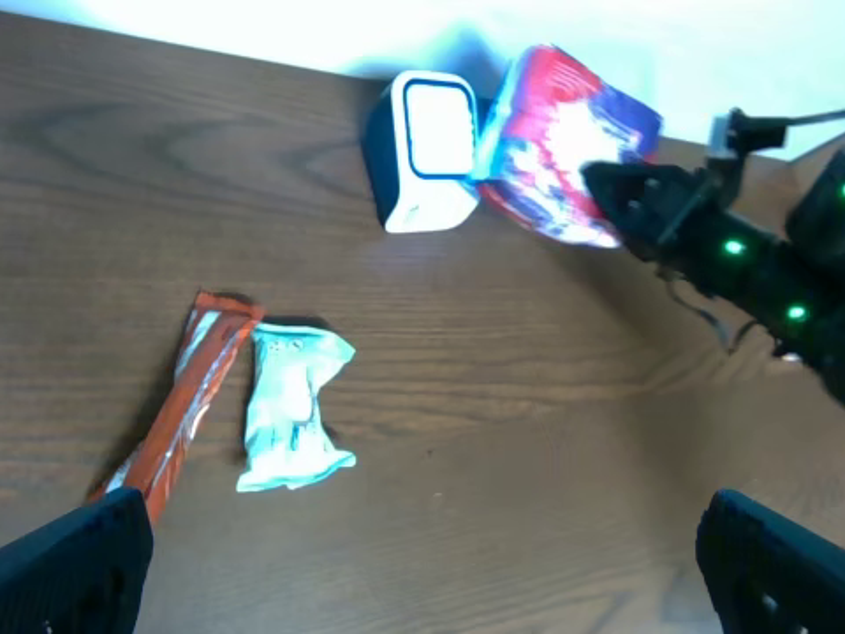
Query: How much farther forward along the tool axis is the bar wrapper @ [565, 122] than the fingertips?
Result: 393 millimetres.
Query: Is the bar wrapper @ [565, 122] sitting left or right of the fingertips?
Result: Right.
